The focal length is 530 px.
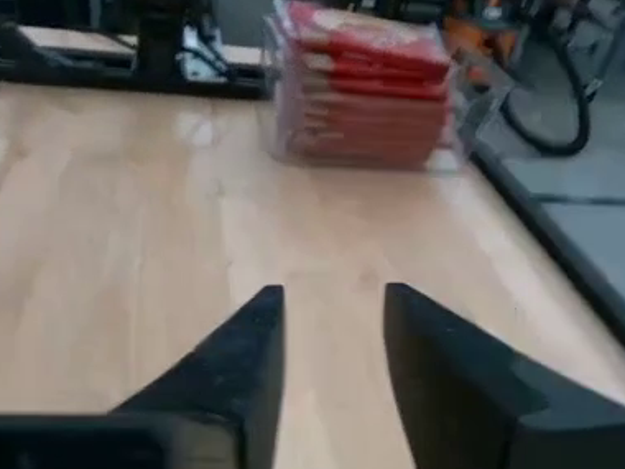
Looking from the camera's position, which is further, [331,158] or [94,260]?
[331,158]

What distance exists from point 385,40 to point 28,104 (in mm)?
381

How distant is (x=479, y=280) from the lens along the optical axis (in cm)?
46.4

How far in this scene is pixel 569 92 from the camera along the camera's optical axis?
3445 millimetres

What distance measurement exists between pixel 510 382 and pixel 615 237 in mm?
2459

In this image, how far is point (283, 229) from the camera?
0.47m

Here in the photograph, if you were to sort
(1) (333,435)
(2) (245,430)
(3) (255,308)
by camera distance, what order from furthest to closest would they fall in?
(1) (333,435) → (3) (255,308) → (2) (245,430)

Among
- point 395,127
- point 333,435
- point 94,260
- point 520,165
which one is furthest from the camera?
point 520,165

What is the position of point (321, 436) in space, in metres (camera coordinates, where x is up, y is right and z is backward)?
(-0.119, 0.005, -0.318)

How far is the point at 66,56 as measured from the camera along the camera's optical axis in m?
0.60

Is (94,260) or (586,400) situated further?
(94,260)

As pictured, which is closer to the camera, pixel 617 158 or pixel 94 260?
pixel 94 260

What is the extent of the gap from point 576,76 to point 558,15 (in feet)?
3.31

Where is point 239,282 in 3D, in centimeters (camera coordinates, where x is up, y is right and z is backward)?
(-3.6, -5.6, -40.4)

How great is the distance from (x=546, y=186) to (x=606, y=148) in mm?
731

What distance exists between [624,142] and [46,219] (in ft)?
10.83

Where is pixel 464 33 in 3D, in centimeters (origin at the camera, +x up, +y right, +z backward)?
(112.3, 84.4, -297.2)

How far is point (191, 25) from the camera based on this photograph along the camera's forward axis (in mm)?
601

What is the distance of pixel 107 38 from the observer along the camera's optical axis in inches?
26.84

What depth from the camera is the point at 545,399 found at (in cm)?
6.3

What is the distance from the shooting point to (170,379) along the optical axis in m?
0.07

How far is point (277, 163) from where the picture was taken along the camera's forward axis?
55.0cm

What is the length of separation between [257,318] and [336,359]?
0.29 m
